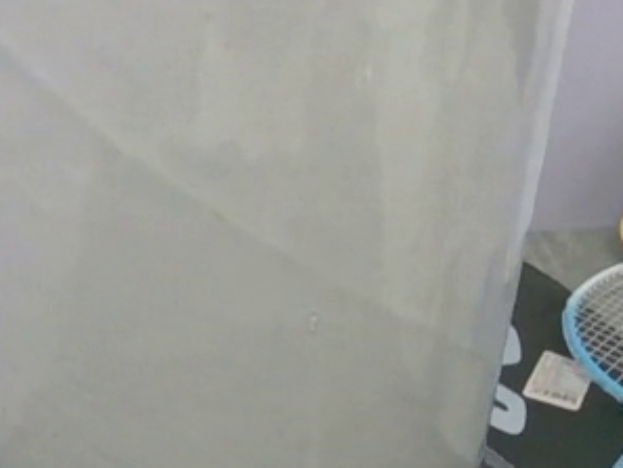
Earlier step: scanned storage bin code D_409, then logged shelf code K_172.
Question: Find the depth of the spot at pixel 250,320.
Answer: 73 millimetres.

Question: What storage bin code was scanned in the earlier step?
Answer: D_409

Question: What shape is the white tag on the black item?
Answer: Roughly rectangular

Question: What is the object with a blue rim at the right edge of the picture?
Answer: A racket with strings

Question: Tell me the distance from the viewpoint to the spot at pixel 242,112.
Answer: 67 millimetres.

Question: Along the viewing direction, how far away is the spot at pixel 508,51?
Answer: 74 millimetres.

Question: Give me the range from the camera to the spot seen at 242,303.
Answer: 72 millimetres.

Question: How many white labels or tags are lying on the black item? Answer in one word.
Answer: One

